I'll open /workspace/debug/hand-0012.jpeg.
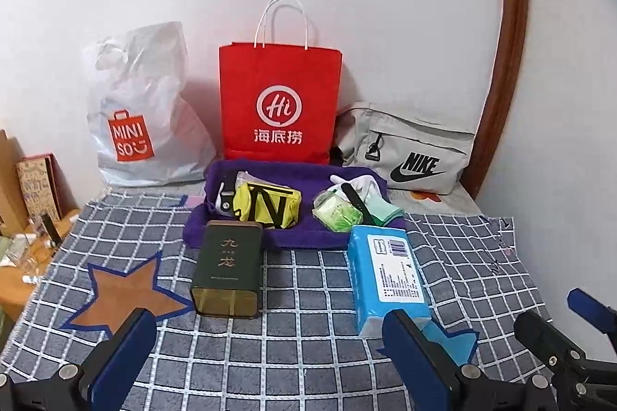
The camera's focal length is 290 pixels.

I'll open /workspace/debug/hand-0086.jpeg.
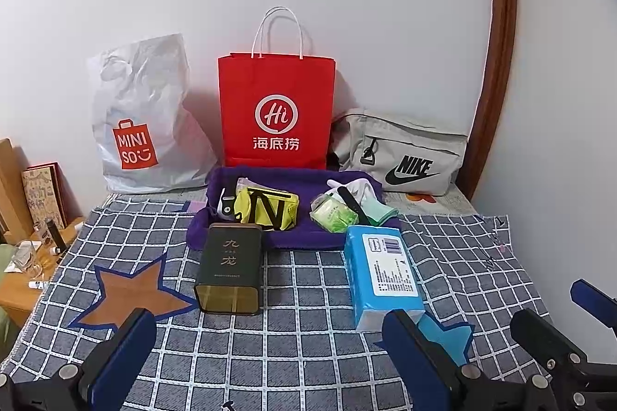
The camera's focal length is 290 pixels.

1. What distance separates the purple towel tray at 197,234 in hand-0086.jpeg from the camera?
17.5 inches
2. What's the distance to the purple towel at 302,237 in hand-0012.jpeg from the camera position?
16.8 inches
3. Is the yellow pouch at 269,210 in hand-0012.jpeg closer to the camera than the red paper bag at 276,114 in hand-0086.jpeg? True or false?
true
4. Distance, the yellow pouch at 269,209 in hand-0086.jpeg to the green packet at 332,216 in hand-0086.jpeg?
4.3 inches
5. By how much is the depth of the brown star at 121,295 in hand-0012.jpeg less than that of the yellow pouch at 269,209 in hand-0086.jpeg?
5.1 inches
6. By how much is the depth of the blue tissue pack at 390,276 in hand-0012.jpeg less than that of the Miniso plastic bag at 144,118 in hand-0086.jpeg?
4.2 inches
